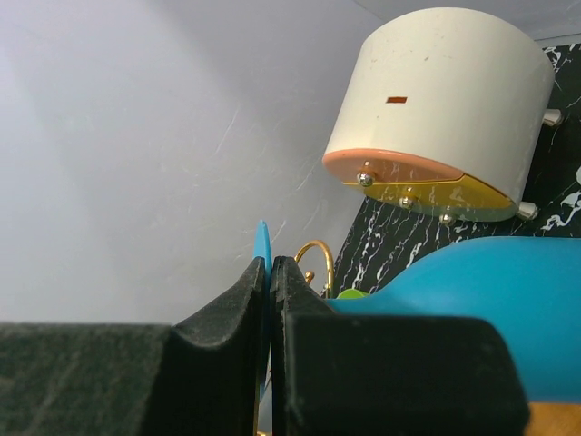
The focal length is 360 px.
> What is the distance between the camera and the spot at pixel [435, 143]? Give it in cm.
34.3 cm.
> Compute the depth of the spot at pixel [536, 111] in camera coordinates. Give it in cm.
38.7 cm.
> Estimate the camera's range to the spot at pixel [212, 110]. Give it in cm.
65.4 cm.
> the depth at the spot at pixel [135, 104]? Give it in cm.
61.0 cm.
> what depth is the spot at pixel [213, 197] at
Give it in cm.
70.8 cm.
